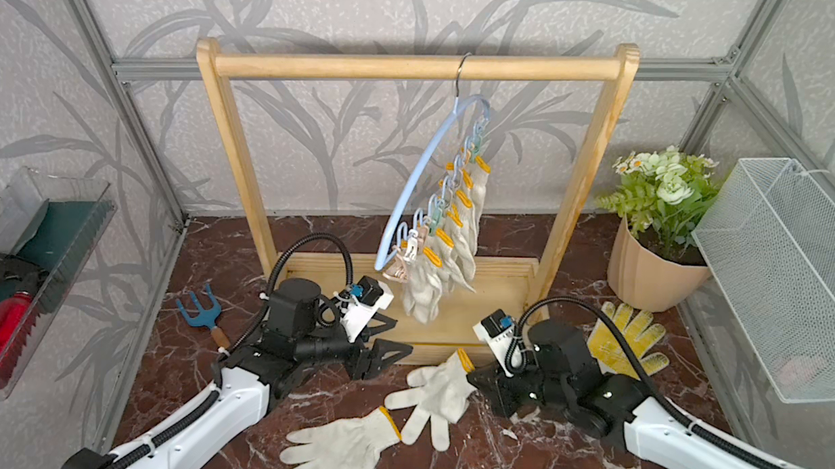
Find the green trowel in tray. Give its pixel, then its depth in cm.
(59, 234), 77.1 cm
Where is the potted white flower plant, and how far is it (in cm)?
(655, 262), 91.0 cm
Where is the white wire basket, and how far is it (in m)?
(815, 305), 0.648 m
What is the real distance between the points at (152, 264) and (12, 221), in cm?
43.2
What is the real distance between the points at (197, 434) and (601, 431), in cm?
45.1
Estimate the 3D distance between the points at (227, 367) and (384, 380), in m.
0.408
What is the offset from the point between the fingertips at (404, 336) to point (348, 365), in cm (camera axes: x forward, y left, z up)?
-5.3, 8.3, -3.3
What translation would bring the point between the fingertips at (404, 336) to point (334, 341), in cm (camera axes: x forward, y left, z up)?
-7.8, 10.0, 0.6
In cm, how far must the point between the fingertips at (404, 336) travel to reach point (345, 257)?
17.8
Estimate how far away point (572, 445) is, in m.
0.872
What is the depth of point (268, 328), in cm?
65.2
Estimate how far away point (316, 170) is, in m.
1.184
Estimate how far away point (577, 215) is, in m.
0.785
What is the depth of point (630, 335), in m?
1.015
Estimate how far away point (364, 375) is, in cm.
72.9
